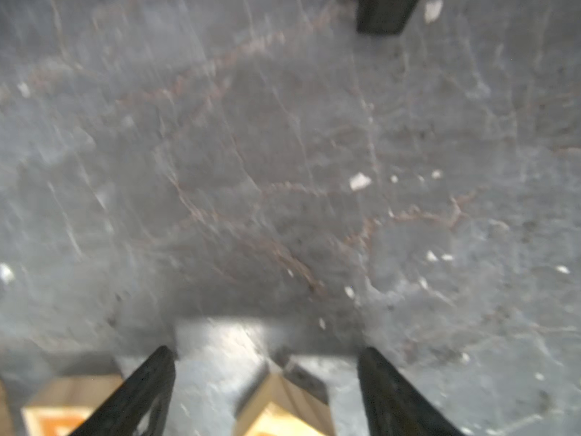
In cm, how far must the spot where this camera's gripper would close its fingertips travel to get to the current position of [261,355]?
0.4

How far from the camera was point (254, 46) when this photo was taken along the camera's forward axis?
0.247ft

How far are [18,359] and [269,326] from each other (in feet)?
0.344

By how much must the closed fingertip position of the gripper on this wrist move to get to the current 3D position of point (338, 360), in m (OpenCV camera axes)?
(0.026, 0.002, 0.004)

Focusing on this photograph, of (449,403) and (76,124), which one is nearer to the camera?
(76,124)

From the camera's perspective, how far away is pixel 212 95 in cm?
7.7

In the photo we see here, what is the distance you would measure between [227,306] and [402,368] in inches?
2.88

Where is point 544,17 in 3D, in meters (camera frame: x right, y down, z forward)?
(0.075, -0.056, 0.080)

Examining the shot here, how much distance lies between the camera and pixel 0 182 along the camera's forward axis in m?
0.078

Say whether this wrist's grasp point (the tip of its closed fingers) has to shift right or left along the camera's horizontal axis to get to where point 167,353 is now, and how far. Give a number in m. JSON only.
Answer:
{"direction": "left", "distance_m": 0.038}

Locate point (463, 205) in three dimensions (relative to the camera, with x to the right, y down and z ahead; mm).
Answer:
(59, -4, 89)

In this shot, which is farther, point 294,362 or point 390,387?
point 294,362

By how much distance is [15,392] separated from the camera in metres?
0.094

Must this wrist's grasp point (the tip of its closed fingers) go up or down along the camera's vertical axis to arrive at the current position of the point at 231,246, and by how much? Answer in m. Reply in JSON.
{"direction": "up", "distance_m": 0.041}

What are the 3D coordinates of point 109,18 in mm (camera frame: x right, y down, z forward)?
(-56, -58, 71)

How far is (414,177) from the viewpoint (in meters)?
0.086

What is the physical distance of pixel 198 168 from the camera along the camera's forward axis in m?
0.081

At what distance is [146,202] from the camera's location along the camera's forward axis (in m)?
0.082

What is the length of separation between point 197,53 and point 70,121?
48mm

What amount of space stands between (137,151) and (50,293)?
64mm

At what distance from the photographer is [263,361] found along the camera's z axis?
0.097m

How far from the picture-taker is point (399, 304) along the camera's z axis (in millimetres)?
95

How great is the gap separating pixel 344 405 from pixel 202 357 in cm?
6.1

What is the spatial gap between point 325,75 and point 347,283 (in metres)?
0.067
